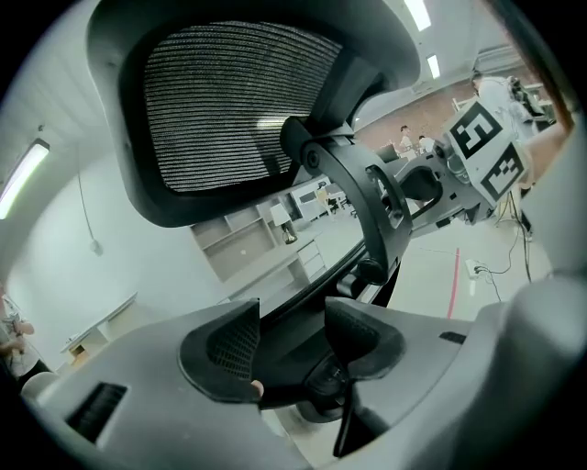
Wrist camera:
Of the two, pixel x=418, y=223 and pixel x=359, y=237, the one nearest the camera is pixel x=418, y=223.
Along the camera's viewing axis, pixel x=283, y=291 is 136 cm out.
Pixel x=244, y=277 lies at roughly 102 cm from the camera.
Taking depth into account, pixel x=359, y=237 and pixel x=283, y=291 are 166 cm apart.
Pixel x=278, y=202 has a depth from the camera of 144 cm.
